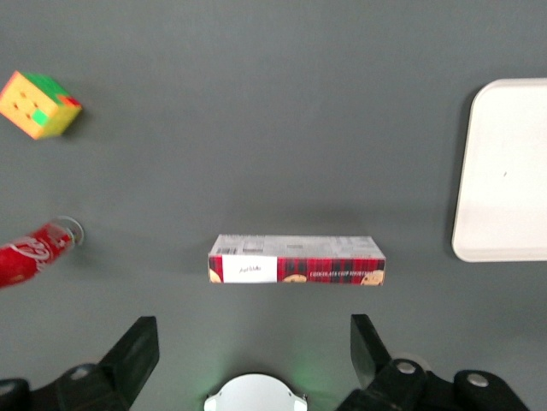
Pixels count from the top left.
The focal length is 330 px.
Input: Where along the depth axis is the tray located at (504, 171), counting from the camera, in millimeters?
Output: 483 mm.
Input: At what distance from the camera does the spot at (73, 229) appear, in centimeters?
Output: 50 cm.
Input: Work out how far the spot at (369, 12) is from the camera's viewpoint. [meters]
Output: 0.42 m.
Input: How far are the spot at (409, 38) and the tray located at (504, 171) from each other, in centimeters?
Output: 24 cm.
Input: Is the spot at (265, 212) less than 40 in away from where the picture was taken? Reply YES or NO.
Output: YES.
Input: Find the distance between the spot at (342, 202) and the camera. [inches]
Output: 20 in.
